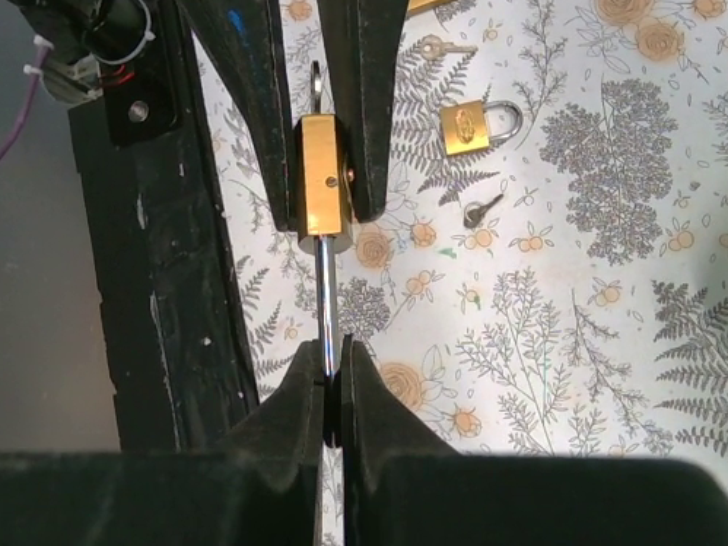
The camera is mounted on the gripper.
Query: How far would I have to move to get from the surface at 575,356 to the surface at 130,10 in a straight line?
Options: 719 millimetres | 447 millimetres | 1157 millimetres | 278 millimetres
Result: 447 millimetres
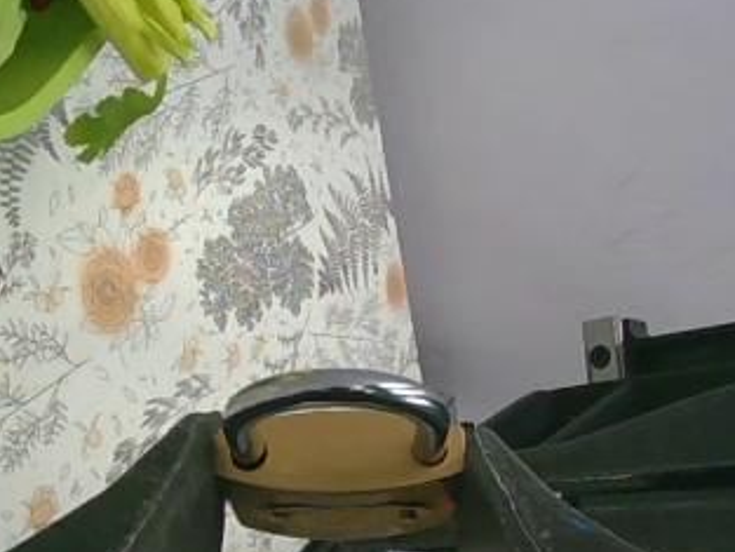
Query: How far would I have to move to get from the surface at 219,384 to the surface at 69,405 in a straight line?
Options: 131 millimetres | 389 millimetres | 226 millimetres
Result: 131 millimetres
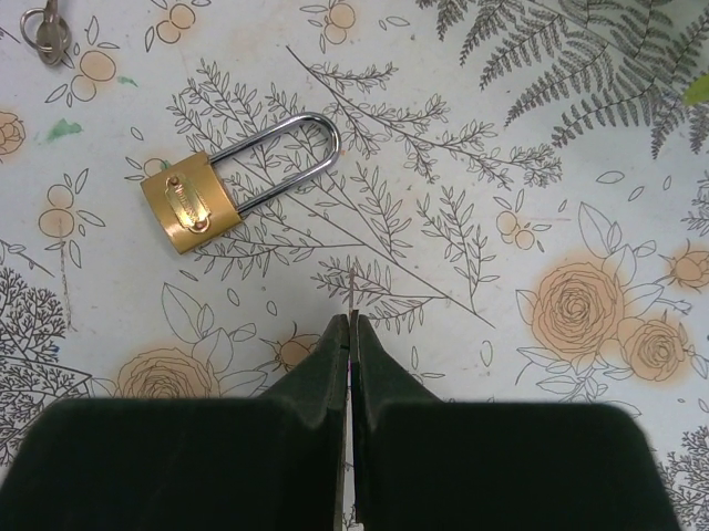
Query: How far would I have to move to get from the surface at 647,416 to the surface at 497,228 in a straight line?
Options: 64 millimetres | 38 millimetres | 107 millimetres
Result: 107 millimetres
